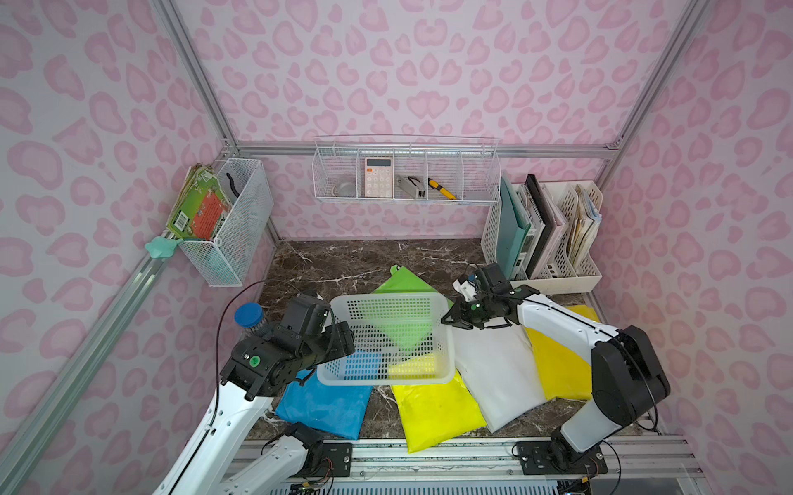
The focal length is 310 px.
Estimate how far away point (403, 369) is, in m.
0.874
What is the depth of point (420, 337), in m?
0.935
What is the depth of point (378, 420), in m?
0.812
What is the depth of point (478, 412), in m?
0.792
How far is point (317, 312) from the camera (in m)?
0.504
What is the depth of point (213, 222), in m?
0.796
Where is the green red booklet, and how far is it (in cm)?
(202, 202), 74.5 cm
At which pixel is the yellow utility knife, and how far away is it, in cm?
(431, 182), 100.7 cm
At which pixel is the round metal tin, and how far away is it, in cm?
(342, 189), 95.3 cm
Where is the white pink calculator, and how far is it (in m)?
(378, 174), 0.966 m
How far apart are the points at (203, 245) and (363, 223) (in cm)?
60.1
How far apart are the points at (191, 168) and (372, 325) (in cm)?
62.4
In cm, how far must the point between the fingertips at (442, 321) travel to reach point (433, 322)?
9.1
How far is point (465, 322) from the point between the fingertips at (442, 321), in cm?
10.0
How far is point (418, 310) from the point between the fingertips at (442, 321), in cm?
10.5
